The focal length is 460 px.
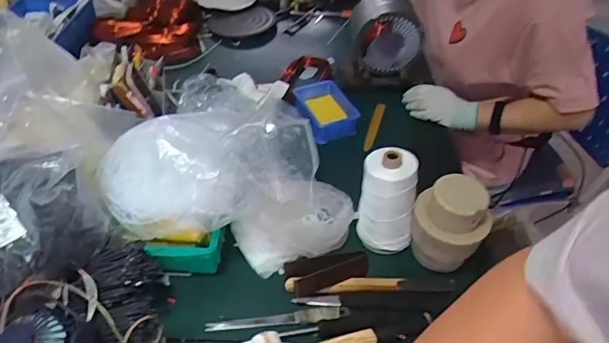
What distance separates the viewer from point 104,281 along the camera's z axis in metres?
0.607

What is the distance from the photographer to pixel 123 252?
63.5cm

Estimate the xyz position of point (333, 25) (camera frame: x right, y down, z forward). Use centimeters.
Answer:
(9.4, -46.9, 148.2)

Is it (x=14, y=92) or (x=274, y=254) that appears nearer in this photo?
(x=14, y=92)

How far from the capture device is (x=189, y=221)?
68.1 centimetres

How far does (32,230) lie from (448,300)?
23.09 inches

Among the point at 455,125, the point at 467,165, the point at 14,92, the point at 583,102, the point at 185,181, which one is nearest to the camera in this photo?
the point at 14,92

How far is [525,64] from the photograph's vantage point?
39.30 inches

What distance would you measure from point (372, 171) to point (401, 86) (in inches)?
19.69

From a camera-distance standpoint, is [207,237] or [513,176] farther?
[513,176]

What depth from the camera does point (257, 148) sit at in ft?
1.997

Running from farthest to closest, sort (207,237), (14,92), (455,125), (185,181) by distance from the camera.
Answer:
(455,125)
(207,237)
(185,181)
(14,92)

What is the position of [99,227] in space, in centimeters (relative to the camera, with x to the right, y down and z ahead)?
(-29.2, 7.9, 65.8)

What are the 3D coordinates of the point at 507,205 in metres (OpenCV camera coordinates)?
(0.576, 0.097, 1.311)

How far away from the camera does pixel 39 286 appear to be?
56.2 centimetres

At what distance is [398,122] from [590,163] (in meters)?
0.645

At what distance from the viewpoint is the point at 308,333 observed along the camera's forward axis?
0.681 m

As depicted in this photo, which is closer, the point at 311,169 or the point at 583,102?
the point at 311,169

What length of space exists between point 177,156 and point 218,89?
14.34 inches

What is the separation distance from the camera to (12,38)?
751 mm

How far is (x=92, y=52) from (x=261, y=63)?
0.483 meters

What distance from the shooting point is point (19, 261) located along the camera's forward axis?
545 mm

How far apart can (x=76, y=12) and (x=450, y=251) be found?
3.883 feet
